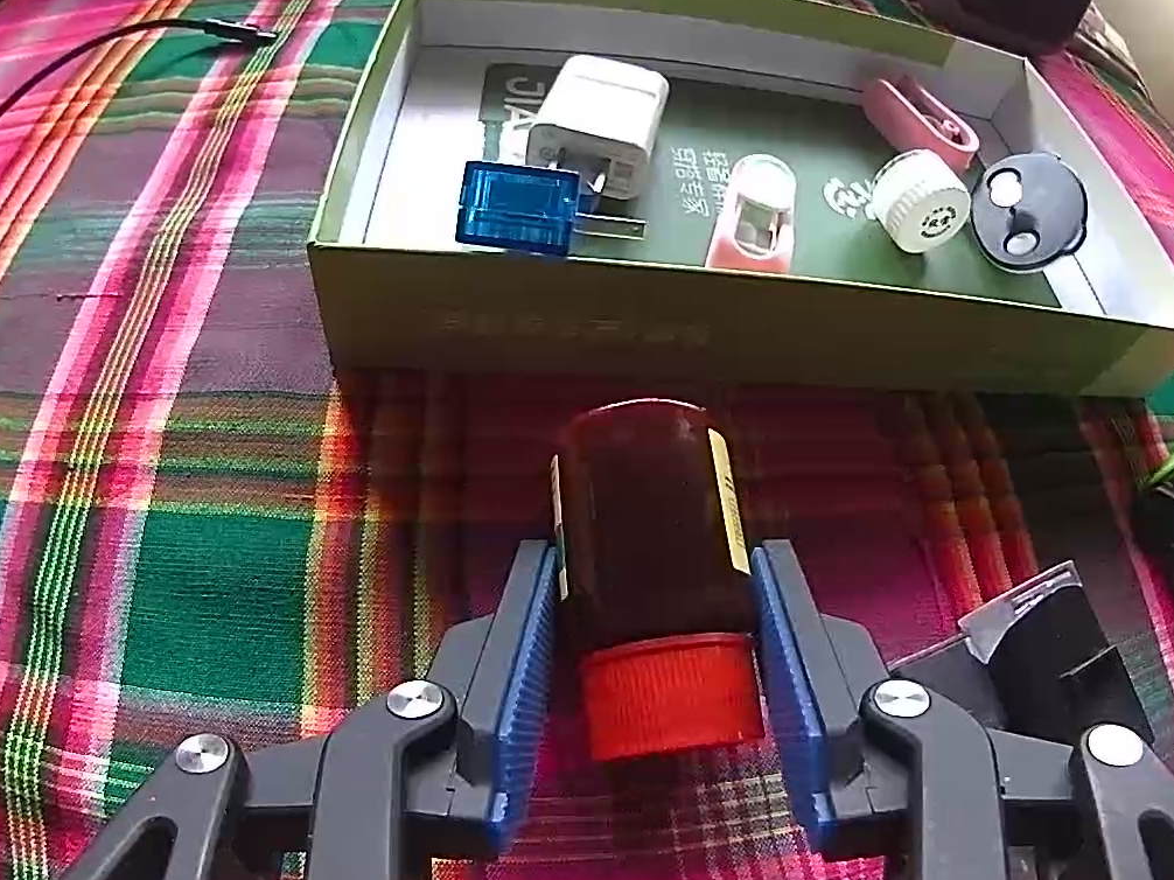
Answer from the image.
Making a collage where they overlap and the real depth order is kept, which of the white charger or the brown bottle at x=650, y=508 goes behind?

The white charger.

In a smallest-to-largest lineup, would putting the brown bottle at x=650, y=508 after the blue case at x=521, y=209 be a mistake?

No.

